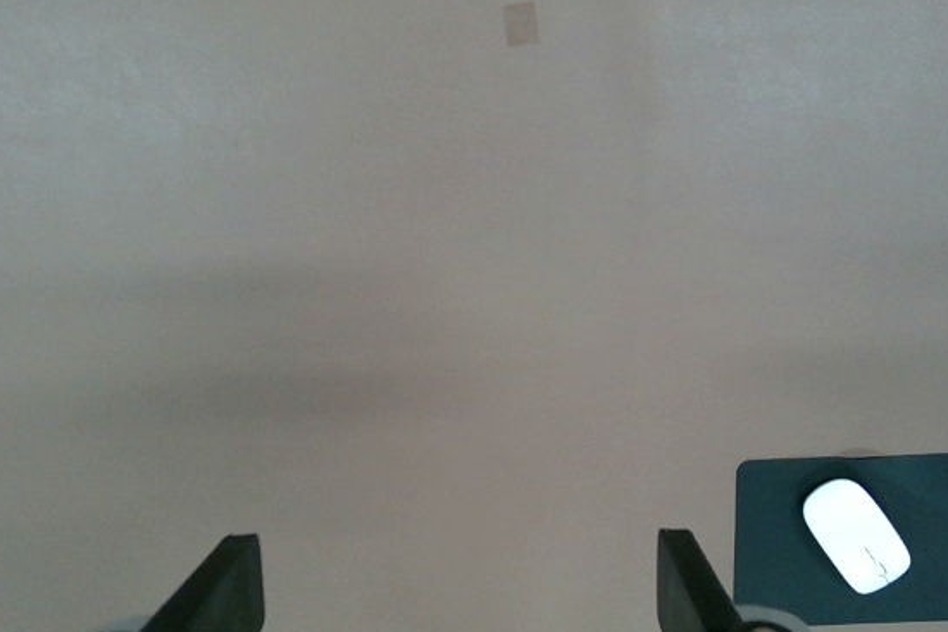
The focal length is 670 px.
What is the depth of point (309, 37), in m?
0.498
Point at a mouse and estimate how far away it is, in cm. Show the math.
Position in the image: (850, 526)
Endpoints: (825, 554), (884, 515)
Size in pixels = √((884 - 825)² + (554 - 515)²) = 71 px
Actual size ≈ 5.8 cm
Depth = focal length × actual size / size in pixels = 670 × 5.8 / 71 = 54.7 cm
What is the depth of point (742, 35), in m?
0.494
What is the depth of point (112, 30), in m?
0.499
